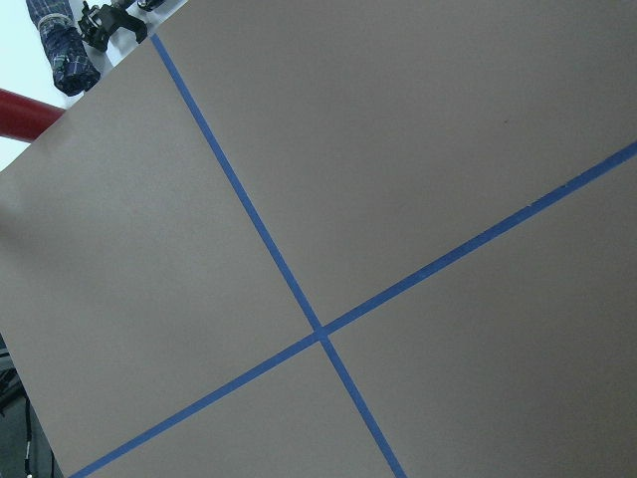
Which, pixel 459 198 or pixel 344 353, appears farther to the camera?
pixel 344 353

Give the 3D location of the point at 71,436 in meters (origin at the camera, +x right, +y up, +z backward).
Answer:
(-0.317, -0.250, -0.591)

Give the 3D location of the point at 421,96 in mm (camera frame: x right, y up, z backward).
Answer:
(99, 141, -449)

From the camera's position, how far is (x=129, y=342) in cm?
56.1

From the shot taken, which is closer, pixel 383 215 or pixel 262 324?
pixel 383 215

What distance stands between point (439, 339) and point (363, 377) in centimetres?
8.6

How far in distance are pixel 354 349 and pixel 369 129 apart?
22.2 centimetres

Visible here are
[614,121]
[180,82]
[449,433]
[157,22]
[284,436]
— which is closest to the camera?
[614,121]

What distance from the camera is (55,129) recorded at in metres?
0.599

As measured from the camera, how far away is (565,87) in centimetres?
40.9

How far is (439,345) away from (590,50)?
0.970 ft

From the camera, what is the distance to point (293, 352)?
0.492m

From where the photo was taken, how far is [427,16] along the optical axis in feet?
1.467

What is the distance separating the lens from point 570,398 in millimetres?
407

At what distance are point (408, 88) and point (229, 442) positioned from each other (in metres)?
0.424

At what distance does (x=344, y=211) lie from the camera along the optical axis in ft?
1.556

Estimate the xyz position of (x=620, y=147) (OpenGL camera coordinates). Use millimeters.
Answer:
(258, 80, -395)

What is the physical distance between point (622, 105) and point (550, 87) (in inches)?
2.35

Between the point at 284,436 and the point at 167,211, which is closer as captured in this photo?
the point at 284,436

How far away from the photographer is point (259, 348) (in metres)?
0.505

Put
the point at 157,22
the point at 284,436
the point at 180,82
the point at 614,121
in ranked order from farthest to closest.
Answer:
the point at 157,22 > the point at 180,82 > the point at 284,436 > the point at 614,121

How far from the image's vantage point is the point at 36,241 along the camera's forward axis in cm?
60.9

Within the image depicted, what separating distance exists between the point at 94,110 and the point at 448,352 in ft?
1.657
